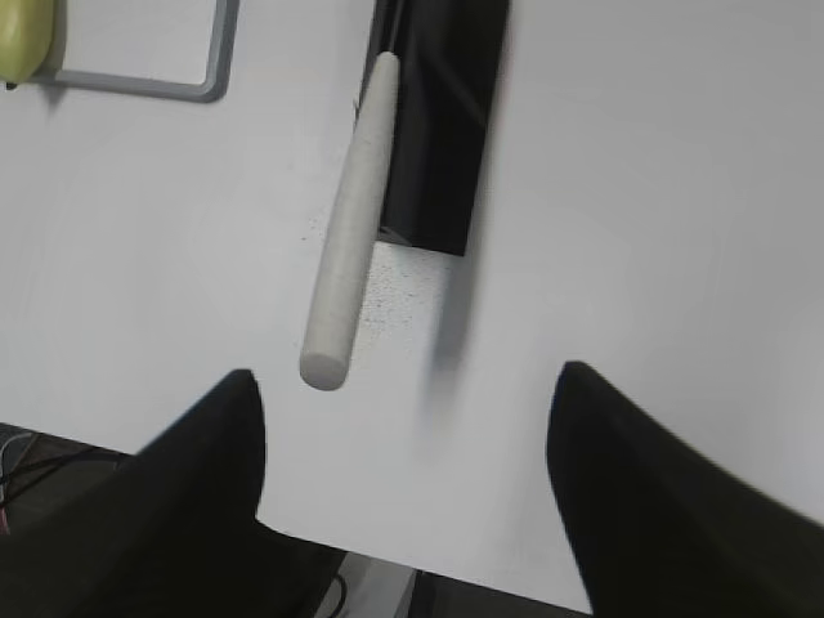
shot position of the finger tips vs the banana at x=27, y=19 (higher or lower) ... Lower.
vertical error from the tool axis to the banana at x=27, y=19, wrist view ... Up 61 mm.
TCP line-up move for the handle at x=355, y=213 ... Left 17 mm, up 1 mm.
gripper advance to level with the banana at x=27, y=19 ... 312 mm.
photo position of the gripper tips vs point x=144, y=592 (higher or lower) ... Higher.
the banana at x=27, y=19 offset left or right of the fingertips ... Left 218 mm.
